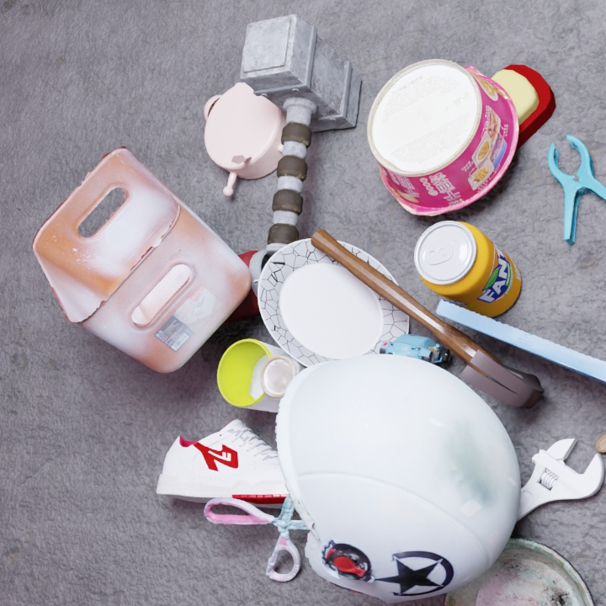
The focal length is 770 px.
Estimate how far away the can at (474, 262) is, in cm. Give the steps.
Edge pixels: (423, 231), (510, 307)
Physical size across the view ≈ 12.6 cm
Size in the image = √((510 − 423)² + (307 − 231)²) = 116 px
Depth = focal length × physical size ÷ size in the image = 770 × 12.6 ÷ 116 = 83.6 cm
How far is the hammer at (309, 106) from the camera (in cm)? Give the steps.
Edge pixels: (250, 23), (260, 273)
Physical size across the view ≈ 31.6 cm
Size in the image = √((260 − 250)² + (273 − 23)²) = 250 px
Depth = focal length × physical size ÷ size in the image = 770 × 31.6 ÷ 250 = 97.3 cm
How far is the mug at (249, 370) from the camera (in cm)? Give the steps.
Edge pixels: (254, 338), (242, 408)
Physical size across the view ≈ 8.9 cm
Size in the image = √((254 − 242)² + (408 − 338)²) = 71 px
Depth = focal length × physical size ÷ size in the image = 770 × 8.9 ÷ 71 = 96.5 cm
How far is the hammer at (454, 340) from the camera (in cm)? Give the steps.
Edge pixels: (310, 242), (538, 400)
Physical size across the view ≈ 31.0 cm
Size in the image = √((538 − 310)² + (400 − 242)²) = 277 px
Depth = focal length × physical size ÷ size in the image = 770 × 31.0 ÷ 277 = 86.2 cm
